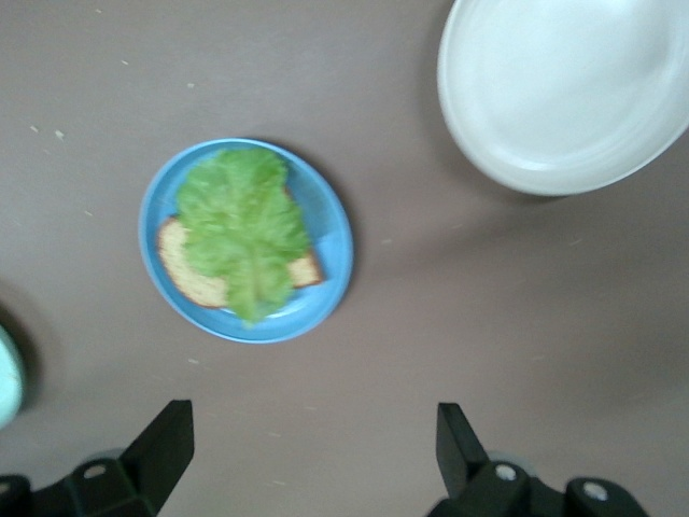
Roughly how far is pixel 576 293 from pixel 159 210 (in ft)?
1.299

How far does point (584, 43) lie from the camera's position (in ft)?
1.030

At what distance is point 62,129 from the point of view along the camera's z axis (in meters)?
0.385

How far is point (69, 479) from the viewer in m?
0.103

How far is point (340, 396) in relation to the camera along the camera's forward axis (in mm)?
455

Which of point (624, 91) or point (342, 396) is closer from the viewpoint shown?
point (624, 91)

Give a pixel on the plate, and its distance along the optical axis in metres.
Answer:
[328, 232], 0.377 metres

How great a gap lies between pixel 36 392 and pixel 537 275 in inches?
22.91

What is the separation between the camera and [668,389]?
1.352 feet

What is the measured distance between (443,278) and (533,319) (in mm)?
98

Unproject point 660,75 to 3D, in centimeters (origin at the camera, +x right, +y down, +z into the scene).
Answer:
(23.9, -14.0, 31.5)

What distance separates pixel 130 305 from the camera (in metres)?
0.443

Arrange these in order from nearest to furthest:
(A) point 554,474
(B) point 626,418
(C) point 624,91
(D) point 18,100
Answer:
1. (C) point 624,91
2. (D) point 18,100
3. (B) point 626,418
4. (A) point 554,474

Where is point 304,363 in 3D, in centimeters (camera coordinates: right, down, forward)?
(-4.6, 11.0, 44.6)

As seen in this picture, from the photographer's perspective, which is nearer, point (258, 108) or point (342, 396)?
point (258, 108)

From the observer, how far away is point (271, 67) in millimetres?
349

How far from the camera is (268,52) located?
1.133 feet

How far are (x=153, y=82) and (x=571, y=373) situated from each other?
0.482 meters
